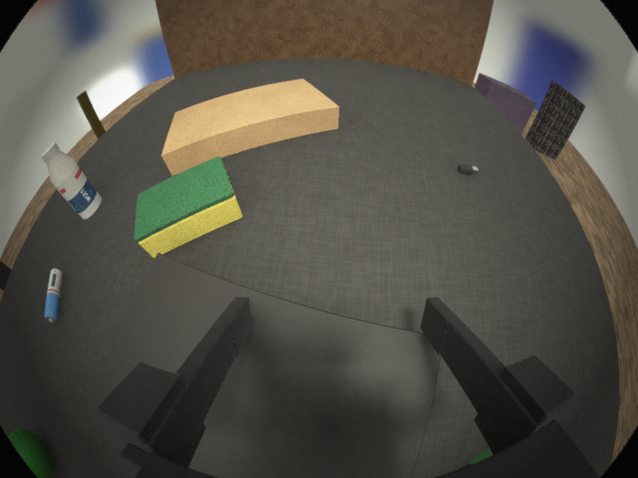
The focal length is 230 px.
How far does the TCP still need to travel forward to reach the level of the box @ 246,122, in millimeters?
The box @ 246,122 is 162 mm ahead.
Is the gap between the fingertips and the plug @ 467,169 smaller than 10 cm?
No
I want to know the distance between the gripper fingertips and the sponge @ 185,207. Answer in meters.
approx 0.155 m
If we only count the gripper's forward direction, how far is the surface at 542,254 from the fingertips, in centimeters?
About 6.9 cm along the axis.
